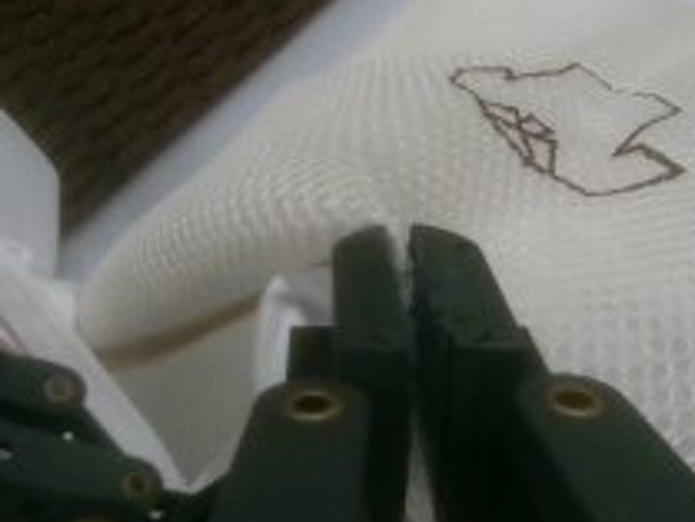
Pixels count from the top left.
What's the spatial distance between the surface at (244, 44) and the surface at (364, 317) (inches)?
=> approximately 10.0 in
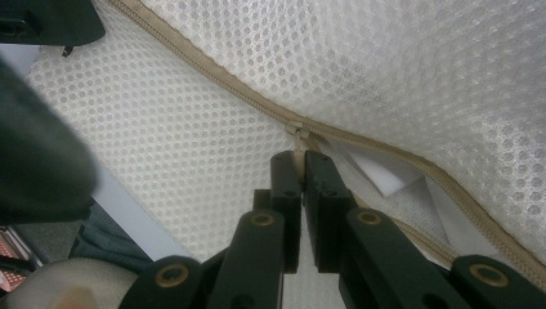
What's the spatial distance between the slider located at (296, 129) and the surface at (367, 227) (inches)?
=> approximately 2.0 in
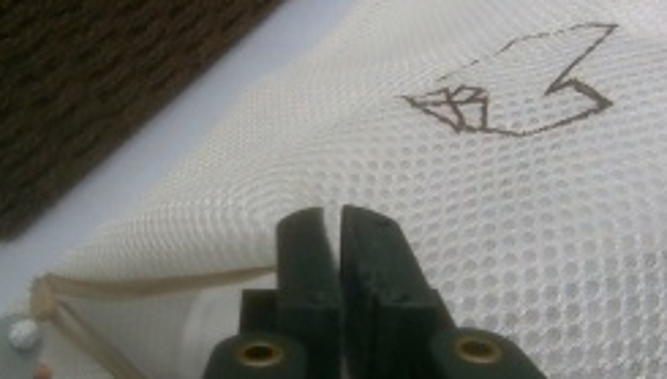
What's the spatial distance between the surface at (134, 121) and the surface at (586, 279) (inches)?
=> approximately 8.8 in
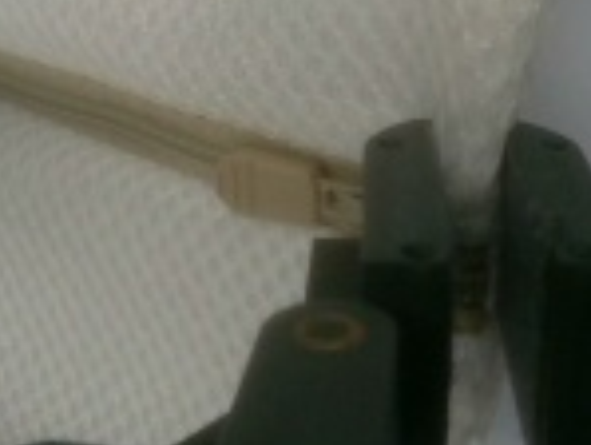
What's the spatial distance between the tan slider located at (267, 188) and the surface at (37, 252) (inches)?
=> approximately 2.6 in
